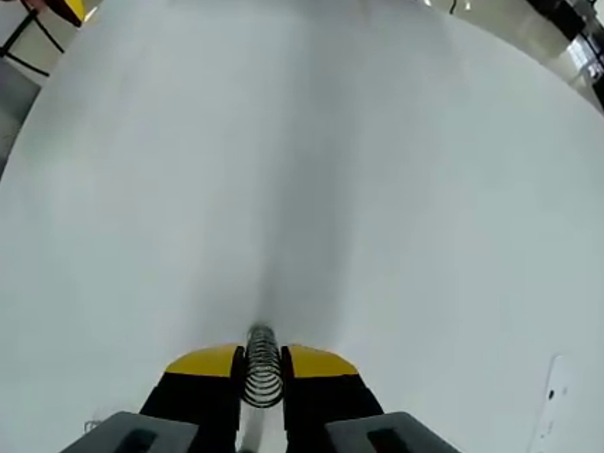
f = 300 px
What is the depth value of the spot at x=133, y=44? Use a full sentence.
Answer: The depth of the spot at x=133, y=44 is 22.2 centimetres.
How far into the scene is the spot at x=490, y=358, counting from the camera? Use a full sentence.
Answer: Relative to the camera, the spot at x=490, y=358 sits at a depth of 19.9 centimetres.
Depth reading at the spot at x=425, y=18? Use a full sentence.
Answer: The scene depth at the spot at x=425, y=18 is 29.9 centimetres.
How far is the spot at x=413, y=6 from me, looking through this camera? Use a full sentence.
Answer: The camera sees the spot at x=413, y=6 at a depth of 30.4 centimetres.
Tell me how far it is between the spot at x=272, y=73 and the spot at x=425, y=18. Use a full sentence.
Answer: The spot at x=425, y=18 lies at a distance from the spot at x=272, y=73 of about 24.9 centimetres.
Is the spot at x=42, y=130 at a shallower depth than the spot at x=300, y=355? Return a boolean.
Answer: false
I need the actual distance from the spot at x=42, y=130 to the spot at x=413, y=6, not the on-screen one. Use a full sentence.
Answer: The estimated distance from the spot at x=413, y=6 to the spot at x=42, y=130 is 46.2 centimetres.
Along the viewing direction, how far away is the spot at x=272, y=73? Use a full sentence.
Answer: Looking through the camera, the spot at x=272, y=73 is about 23.1 centimetres away.
